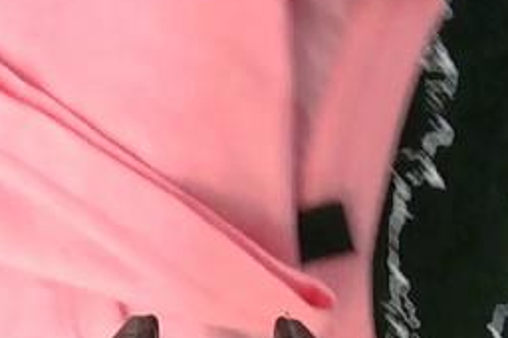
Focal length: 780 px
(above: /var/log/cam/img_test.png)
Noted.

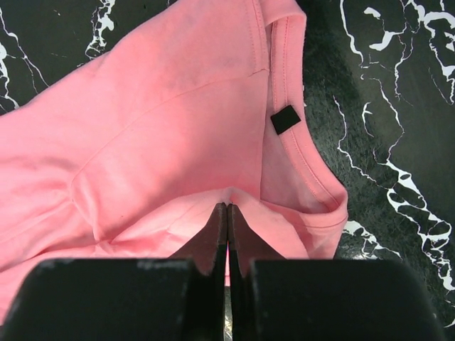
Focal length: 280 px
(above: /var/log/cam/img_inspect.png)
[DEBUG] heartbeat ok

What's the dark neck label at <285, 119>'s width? 2.0 cm wide.
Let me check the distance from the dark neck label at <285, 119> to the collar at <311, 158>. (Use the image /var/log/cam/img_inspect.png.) Approximately 3.9 cm.
